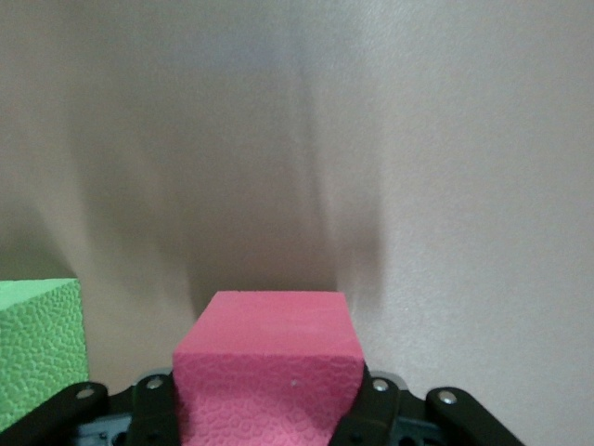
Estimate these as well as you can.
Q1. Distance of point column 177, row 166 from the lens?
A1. Roughly 17.1 centimetres.

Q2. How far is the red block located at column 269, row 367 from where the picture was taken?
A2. Roughly 11.3 centimetres.

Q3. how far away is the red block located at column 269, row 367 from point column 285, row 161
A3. Around 9.2 centimetres.

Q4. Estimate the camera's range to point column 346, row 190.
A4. About 16.7 centimetres from the camera.

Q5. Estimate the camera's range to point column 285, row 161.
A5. The camera is 16.6 centimetres from point column 285, row 161.

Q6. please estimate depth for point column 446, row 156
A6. That's 16.1 centimetres.

